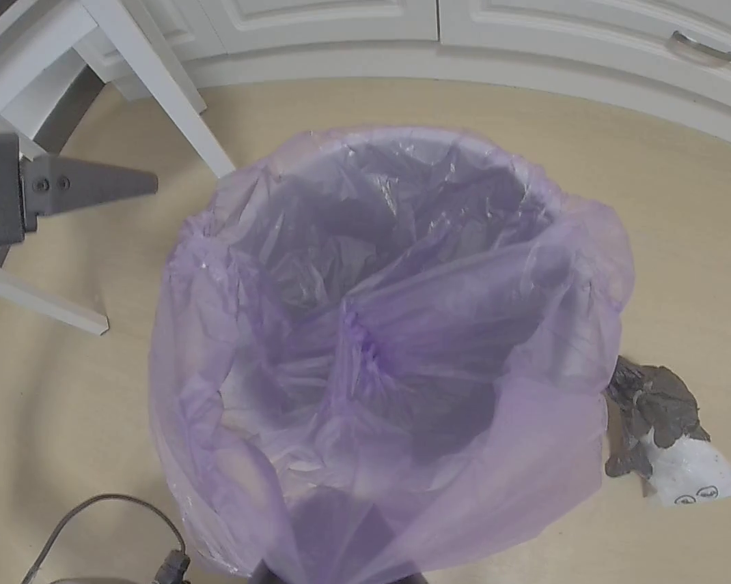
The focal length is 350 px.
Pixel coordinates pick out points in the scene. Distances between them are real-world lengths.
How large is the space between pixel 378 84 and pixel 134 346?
622 mm

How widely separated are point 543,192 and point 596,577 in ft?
1.381

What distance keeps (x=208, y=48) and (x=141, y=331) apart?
1.836 ft

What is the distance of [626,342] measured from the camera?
1.264ft

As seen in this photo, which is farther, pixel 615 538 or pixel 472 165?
pixel 615 538

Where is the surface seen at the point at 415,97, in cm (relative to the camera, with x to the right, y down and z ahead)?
(9.1, -34.0, 58.2)

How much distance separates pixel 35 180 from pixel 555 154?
1.982 ft

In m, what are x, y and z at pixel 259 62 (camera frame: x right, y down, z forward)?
(-0.198, -0.459, 0.618)

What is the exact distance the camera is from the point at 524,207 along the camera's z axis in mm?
196

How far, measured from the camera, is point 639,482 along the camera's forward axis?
1.056 feet

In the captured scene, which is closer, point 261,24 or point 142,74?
point 142,74

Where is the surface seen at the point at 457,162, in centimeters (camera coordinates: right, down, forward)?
(5.7, -7.9, 21.0)

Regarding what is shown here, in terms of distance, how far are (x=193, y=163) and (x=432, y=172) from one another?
56.3 cm

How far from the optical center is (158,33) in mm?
492

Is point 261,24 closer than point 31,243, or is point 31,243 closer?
point 261,24

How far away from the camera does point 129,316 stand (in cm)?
50.9

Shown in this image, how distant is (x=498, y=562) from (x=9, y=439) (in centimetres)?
87.6

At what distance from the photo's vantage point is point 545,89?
1.779ft

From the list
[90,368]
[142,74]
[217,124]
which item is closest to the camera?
[142,74]

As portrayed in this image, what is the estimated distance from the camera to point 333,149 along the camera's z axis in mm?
218

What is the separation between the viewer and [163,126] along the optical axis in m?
0.682

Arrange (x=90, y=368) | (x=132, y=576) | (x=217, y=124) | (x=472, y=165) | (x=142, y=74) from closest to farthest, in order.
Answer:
(x=472, y=165) → (x=142, y=74) → (x=132, y=576) → (x=90, y=368) → (x=217, y=124)

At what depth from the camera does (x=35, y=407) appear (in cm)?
47.9
